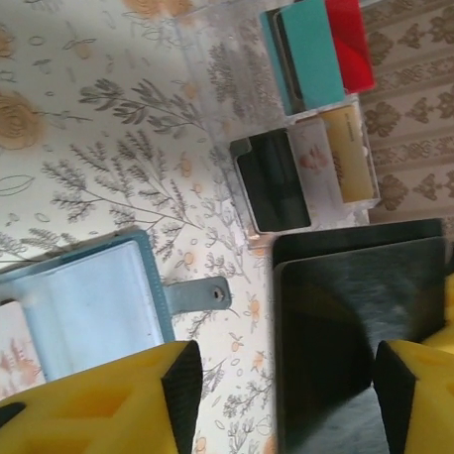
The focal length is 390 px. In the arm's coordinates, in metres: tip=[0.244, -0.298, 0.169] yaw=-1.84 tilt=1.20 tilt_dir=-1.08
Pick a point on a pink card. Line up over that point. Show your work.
Pink card: pixel (3, 367)
Where the gripper would land: (290, 358)
Gap right in the picture ~ 0.005 m (measured in the arm's xy plane; from this camera angle, the point appears left of the landing spot)
Gap up in the picture ~ -0.010 m
Picture right, in the arm's axes = (cos(yaw), sin(yaw)) = (cos(-1.84), sin(-1.84)) = (-0.266, -0.964)
Picture up, in the arm's axes = (-sin(yaw), cos(yaw)) = (0.964, -0.266)
Move = gap right * picture right + gap up * picture up = 0.005 * (-0.266, -0.964) + (-0.010) * (0.964, -0.266) = (-0.011, -0.002) m
Goal = tip + move = (0.244, -0.298) + (-0.011, -0.002) = (0.233, -0.300) m
Length of the move = sqrt((-0.011)**2 + (-0.002)**2) = 0.011 m
Already lined up (within 0.02 m)? 0.011 < 0.02, so yes
